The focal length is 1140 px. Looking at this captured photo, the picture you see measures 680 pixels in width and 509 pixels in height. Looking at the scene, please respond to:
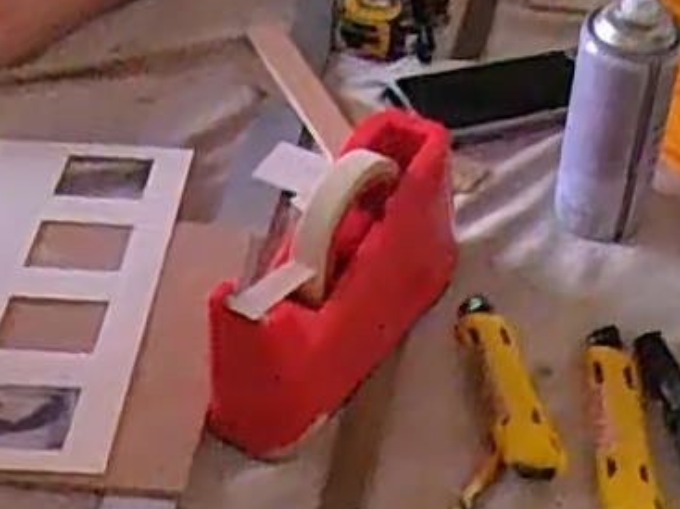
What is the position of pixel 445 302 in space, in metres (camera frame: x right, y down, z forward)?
(0.070, 0.031, 0.750)

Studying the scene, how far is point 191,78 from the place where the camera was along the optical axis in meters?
0.915

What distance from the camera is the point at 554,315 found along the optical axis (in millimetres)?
727

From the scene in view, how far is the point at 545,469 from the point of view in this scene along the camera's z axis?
633mm

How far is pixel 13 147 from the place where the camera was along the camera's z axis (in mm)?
859

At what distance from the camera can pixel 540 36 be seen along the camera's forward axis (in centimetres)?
101.3

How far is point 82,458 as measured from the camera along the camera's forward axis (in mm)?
650

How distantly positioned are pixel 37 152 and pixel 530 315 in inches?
15.05

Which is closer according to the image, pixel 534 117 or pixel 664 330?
pixel 664 330

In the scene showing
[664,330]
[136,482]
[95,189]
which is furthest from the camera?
[95,189]

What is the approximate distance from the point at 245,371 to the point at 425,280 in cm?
15.6

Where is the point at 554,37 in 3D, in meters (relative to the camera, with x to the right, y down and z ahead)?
(0.195, -0.197, 1.015)

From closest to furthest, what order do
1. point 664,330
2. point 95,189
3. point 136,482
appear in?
point 136,482, point 664,330, point 95,189

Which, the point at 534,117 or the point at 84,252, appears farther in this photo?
the point at 534,117

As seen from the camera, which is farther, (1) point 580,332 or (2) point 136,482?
(1) point 580,332

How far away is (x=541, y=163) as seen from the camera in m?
0.839

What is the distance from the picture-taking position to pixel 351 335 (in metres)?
0.683

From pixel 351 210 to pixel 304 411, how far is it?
11.9 cm

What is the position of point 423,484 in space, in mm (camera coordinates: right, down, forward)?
(48, 130, 658)

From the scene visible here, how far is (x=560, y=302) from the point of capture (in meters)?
0.737

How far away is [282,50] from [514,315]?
0.323m

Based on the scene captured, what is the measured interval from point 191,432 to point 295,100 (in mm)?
322
